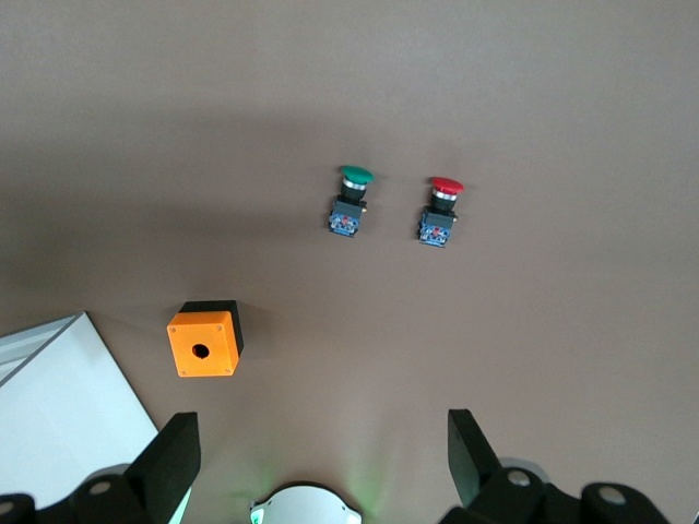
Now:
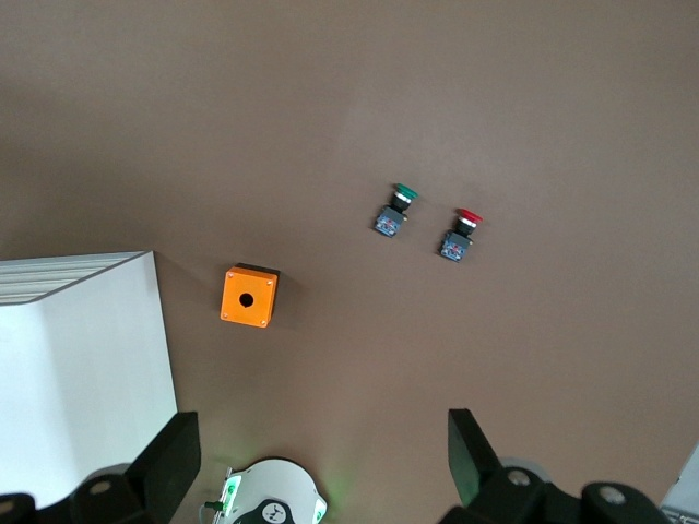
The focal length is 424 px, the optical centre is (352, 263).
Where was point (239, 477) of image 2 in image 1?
[262, 511]
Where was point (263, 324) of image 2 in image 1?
[229, 372]
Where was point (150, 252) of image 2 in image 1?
[82, 315]
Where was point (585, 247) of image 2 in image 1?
[608, 186]
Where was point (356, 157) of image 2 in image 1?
[283, 145]
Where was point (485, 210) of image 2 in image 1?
[465, 171]
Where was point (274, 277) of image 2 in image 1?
[226, 316]
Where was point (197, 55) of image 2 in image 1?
[35, 62]
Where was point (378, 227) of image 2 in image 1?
[333, 228]
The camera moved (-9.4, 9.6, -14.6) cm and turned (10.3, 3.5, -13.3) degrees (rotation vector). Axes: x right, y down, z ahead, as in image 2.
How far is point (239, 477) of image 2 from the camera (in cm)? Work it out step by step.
In image 1: (262, 511)
Lens distortion: small
Corrected for the turn = (262, 511) rotated by (-10.3, -3.5, 13.3) degrees = (148, 596)
Shift in y = 596 - 477 = 119 px
Pixels from centre = 596 - 263 = 333 px
Depth = (focal length * move down - pixels from centre * move ahead) / shift = (424 * 9.6 - 333 * (-14.6)) / 119 = (4070.4 - (-4861.8)) / 119 = 8932.2 / 119 = 75.1 cm
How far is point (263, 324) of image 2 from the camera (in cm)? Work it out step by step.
In image 1: (229, 372)
Lens distortion: small
Corrected for the turn = (229, 372) rotated by (-10.3, -3.5, 13.3) degrees = (159, 423)
Shift in x = 159 - 263 = -104 px
Pixels from centre = 159 - 352 = -193 px
Depth = (focal length * move right - pixels from centre * move ahead) / shift = (424 * (-9.4) - (-193) * (-14.6)) / (-104) = (-3985.6 - 2817.8) / (-104) = -6803.4 / (-104) = 65.4 cm
